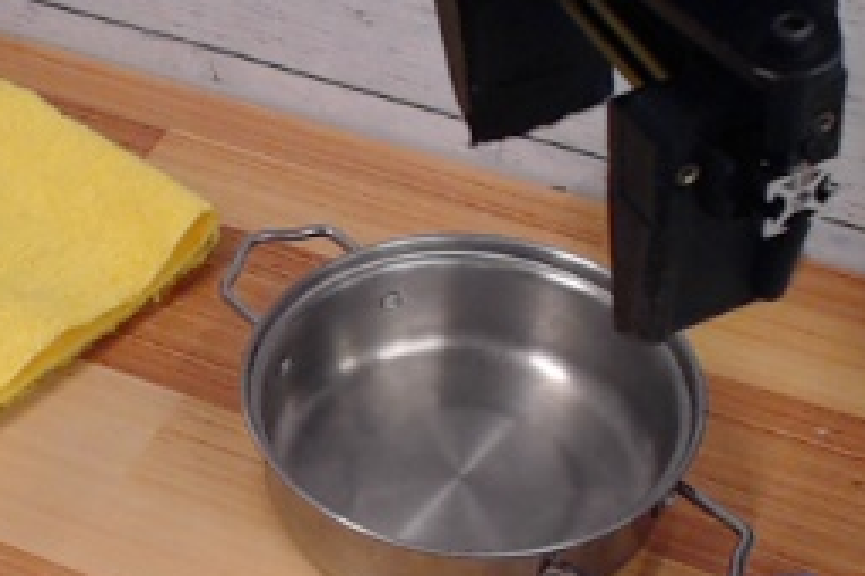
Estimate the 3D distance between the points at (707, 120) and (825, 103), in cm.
1.8
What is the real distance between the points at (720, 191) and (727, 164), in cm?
0.6
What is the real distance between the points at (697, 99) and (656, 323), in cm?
4.2
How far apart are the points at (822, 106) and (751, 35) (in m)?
0.02
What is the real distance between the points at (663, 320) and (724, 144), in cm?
3.6
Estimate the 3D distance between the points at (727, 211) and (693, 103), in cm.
1.9
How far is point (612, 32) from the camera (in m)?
0.30
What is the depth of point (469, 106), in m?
0.35
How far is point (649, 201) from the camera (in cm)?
28.3
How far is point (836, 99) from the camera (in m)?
0.28
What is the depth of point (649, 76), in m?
0.29
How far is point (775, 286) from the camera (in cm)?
31.2
